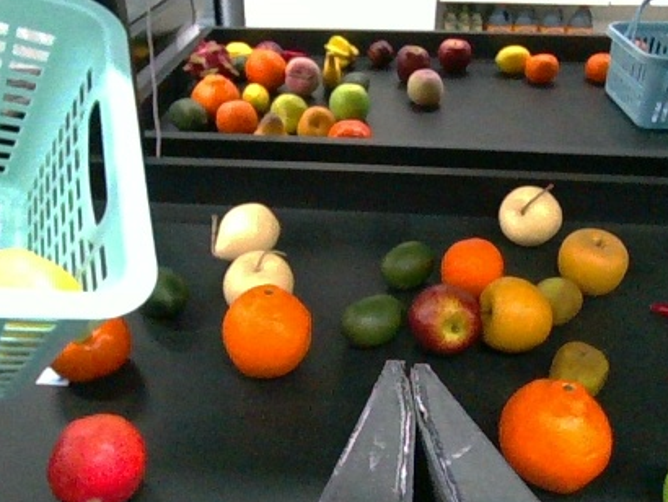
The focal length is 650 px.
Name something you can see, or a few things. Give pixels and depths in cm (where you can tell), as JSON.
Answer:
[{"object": "lemon", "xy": [20, 274], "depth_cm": 43.4}, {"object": "tray", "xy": [250, 470]}]

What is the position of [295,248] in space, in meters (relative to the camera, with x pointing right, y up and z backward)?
(-0.056, 0.004, -0.957)

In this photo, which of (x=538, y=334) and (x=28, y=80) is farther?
(x=538, y=334)

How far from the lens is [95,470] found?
0.550 m

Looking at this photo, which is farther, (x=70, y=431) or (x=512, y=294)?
(x=512, y=294)

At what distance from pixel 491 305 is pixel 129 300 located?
491 mm

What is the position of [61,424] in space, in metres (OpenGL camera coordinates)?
(-0.281, -0.179, -0.674)

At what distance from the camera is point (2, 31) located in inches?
19.70

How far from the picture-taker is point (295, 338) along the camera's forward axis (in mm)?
699

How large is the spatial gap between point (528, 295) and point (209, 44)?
1.174 metres

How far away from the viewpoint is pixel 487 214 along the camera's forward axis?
3.414 feet

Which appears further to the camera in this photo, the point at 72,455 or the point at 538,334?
the point at 538,334

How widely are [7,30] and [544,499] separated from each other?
1.991 ft

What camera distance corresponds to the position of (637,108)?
149.7 cm

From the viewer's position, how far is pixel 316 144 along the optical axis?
1144 mm

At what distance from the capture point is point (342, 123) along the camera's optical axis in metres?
1.273

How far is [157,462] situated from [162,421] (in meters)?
0.053

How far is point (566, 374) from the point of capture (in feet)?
2.214
